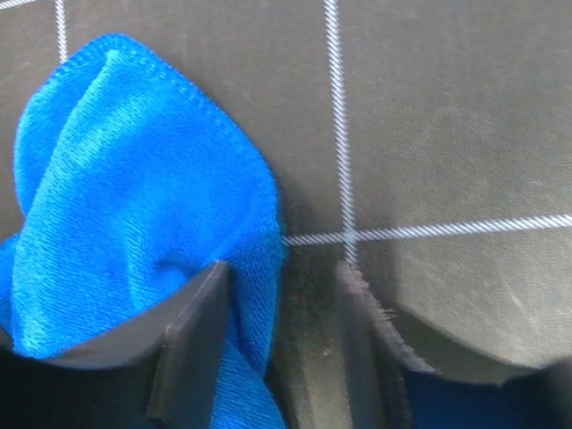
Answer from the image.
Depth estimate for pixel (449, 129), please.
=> Along the camera's viewing axis, pixel (449, 129) is 0.143 metres out.
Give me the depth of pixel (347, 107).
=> Pixel (347, 107) is at a depth of 0.152 metres.
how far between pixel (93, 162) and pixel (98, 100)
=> The estimated distance from pixel (98, 100) to pixel (93, 162) is 0.021 metres.
